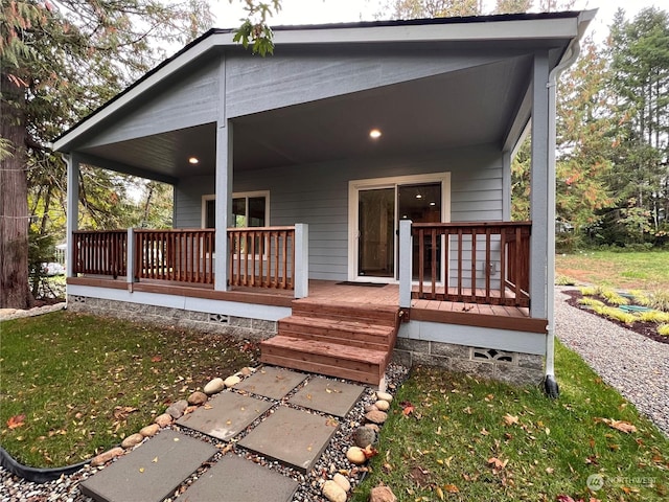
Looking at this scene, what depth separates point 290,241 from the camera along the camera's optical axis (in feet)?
22.3

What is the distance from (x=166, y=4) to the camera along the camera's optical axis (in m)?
7.37

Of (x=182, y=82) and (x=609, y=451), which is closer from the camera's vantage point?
(x=609, y=451)

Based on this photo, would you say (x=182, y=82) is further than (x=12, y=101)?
No

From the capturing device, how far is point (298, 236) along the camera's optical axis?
157 inches

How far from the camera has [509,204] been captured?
525 centimetres

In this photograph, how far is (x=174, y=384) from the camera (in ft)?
9.94

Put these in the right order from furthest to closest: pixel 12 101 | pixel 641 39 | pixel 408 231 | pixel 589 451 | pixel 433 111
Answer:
pixel 641 39 → pixel 12 101 → pixel 433 111 → pixel 408 231 → pixel 589 451

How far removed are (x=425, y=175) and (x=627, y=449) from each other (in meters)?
4.46

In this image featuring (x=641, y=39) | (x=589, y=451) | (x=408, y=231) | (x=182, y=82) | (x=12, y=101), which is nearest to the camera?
(x=589, y=451)

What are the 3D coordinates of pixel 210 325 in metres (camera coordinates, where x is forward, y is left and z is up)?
(4.62, 1.86, -1.12)

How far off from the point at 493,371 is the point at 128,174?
8056 millimetres

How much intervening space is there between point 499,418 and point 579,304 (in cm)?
704

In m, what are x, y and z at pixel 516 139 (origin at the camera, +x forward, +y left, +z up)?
(4.81, -2.85, 1.74)

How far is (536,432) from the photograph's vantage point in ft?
7.54

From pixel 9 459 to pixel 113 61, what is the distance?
9.08 metres

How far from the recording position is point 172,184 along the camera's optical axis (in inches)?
320

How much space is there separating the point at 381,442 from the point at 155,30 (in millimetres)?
9961

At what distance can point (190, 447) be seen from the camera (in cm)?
199

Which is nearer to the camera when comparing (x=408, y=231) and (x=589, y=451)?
(x=589, y=451)

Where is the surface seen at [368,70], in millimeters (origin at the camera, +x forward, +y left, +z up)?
(3557, -392, 2083)

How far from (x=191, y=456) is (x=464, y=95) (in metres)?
4.36

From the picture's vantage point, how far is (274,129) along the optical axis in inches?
191
